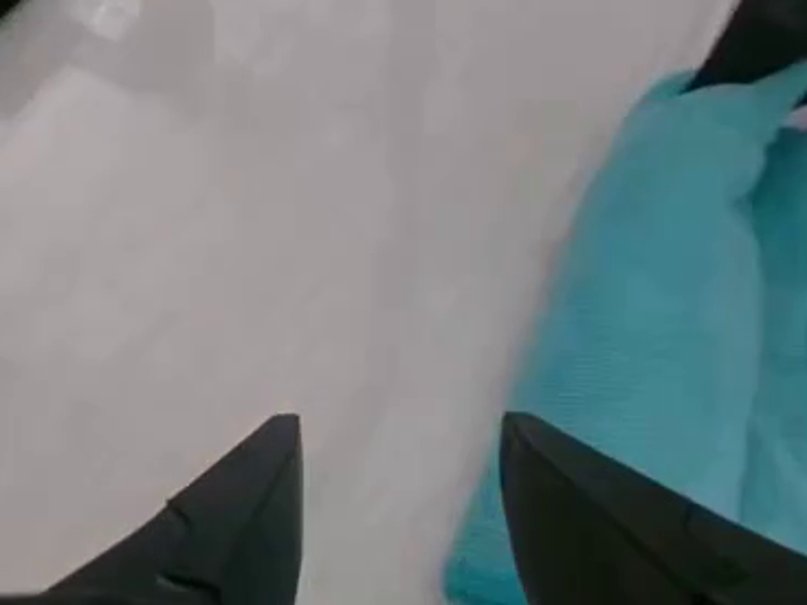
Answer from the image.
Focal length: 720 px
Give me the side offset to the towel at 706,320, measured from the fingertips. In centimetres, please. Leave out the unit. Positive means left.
-8.3

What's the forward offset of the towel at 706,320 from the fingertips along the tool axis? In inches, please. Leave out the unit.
2.7

